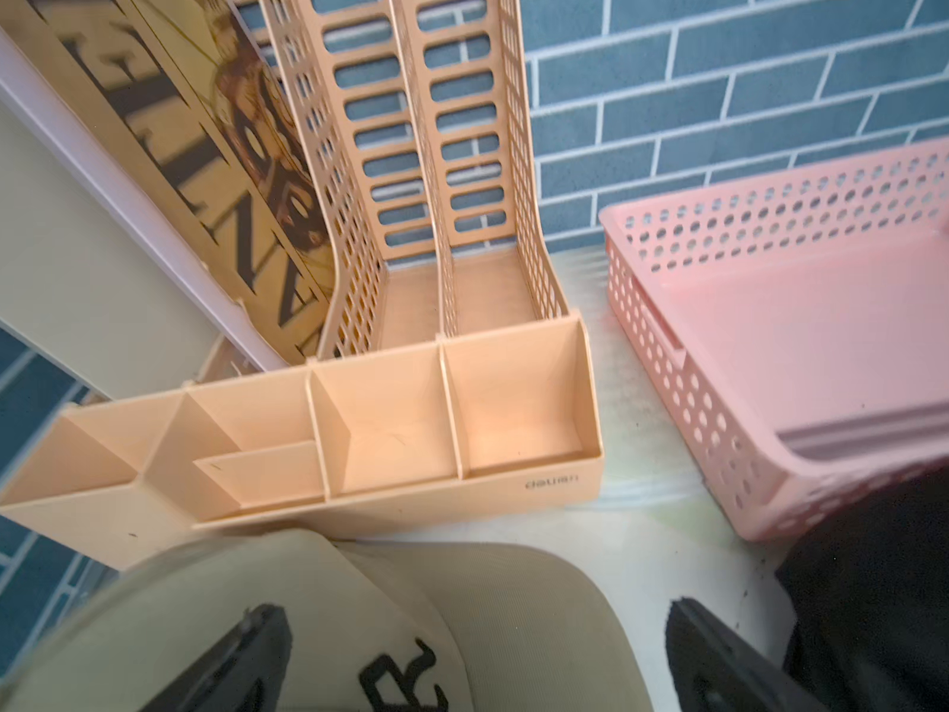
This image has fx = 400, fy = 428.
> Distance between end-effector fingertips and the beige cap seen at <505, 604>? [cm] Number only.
12.8
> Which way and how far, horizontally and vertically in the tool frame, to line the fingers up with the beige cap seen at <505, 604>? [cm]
1.5 right, then 10.3 down
